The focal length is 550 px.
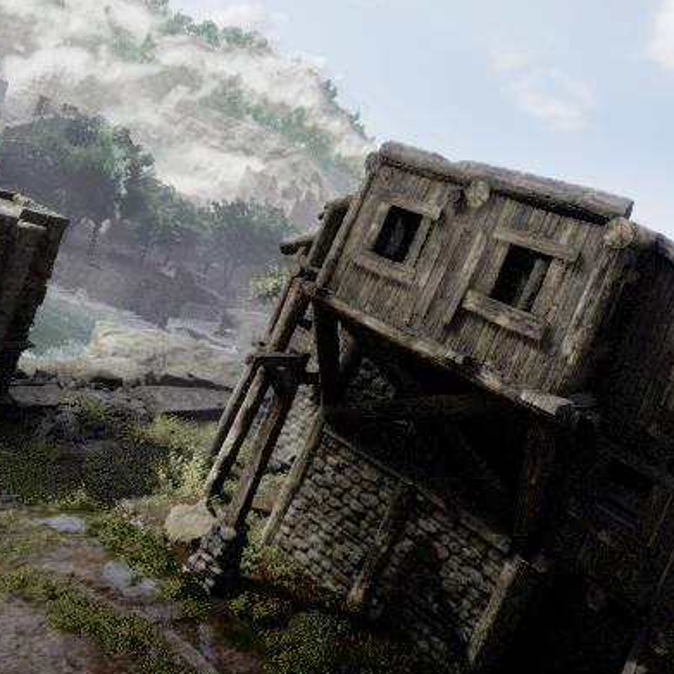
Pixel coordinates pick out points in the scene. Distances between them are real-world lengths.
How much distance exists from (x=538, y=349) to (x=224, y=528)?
6.61 meters

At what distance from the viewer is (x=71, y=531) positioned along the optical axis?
10.8 m

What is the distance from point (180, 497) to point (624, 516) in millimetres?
10828

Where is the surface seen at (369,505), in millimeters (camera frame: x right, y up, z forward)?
(714, -3453, 11694)

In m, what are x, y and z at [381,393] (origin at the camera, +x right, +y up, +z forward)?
(0.99, -1.17, 11.86)

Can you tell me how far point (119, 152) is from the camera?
50.7 m

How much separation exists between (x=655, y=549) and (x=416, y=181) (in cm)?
724

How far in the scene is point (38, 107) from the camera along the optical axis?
227 ft

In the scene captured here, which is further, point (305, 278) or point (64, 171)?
point (64, 171)

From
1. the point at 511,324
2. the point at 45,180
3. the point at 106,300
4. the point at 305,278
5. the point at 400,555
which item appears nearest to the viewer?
the point at 511,324

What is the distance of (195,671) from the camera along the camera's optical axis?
8478mm

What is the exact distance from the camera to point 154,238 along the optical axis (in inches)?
2421

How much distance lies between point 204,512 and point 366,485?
3690 millimetres

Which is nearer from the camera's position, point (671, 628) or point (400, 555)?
point (671, 628)

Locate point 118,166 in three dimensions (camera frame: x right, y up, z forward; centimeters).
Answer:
(-1995, 1582, 5058)

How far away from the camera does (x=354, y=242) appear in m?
10.1

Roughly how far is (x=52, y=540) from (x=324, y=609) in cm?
514

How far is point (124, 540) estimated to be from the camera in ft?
36.2

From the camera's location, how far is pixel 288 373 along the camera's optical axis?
10.2 metres

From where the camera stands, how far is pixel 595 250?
7.72 m

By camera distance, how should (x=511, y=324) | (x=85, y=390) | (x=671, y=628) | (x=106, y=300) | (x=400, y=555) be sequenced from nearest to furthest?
(x=511, y=324), (x=671, y=628), (x=400, y=555), (x=85, y=390), (x=106, y=300)

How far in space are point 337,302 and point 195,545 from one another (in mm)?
6052

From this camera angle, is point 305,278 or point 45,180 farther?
point 45,180
